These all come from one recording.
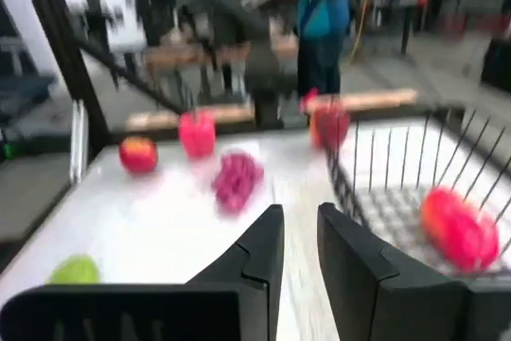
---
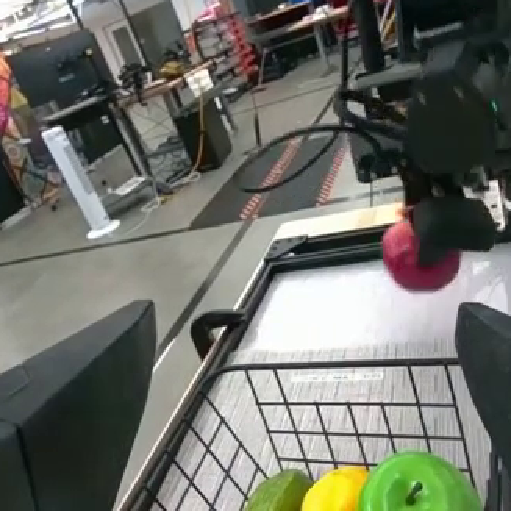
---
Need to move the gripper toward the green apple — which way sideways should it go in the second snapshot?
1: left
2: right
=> 2
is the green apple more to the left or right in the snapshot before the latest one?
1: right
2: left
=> 2
